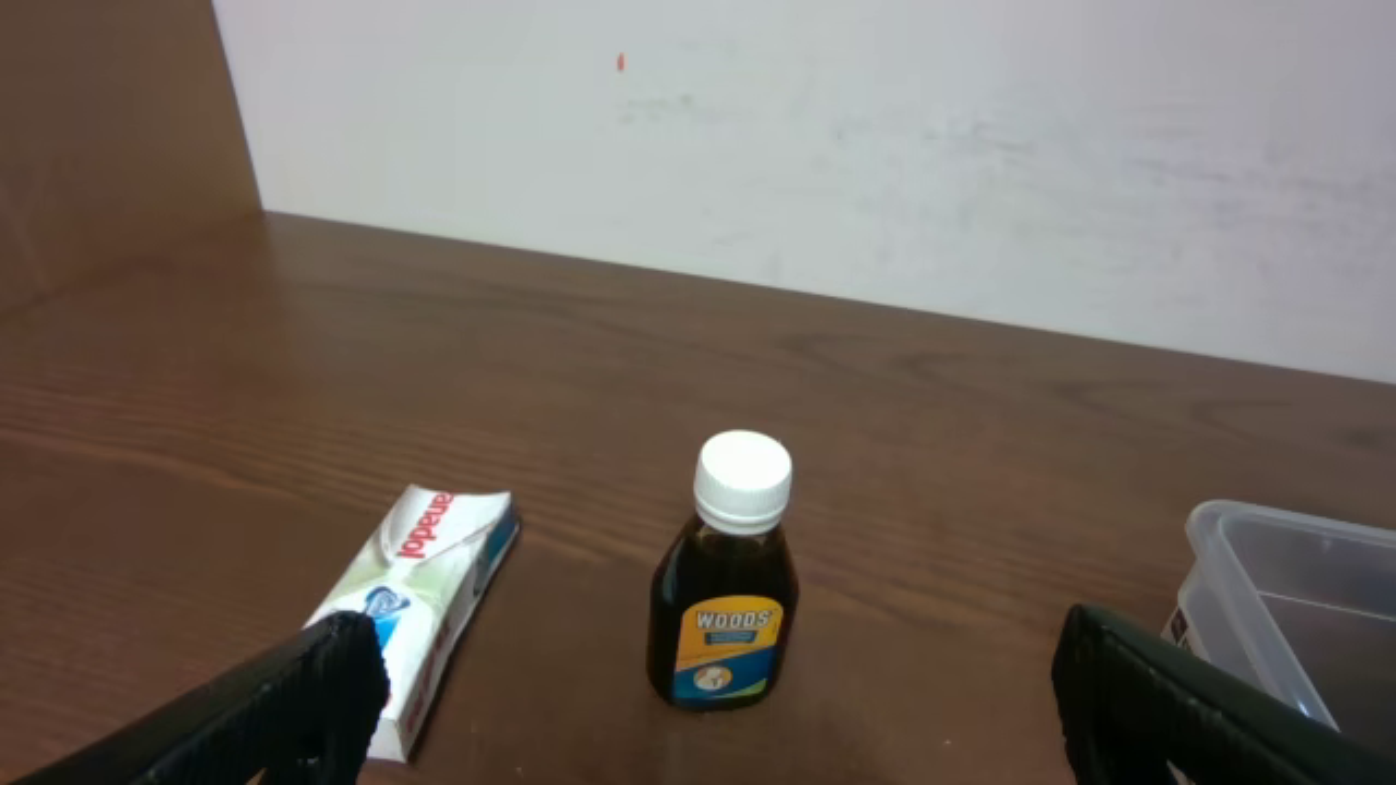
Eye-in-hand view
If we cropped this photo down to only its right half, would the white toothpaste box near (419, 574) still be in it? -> no
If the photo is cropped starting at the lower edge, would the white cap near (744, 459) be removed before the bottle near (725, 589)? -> no
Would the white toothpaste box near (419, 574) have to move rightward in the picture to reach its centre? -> yes
